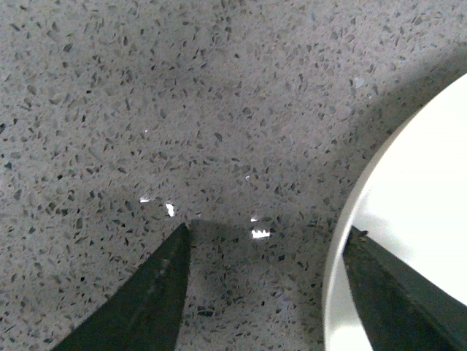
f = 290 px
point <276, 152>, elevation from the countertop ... 0mm
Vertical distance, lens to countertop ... 98mm
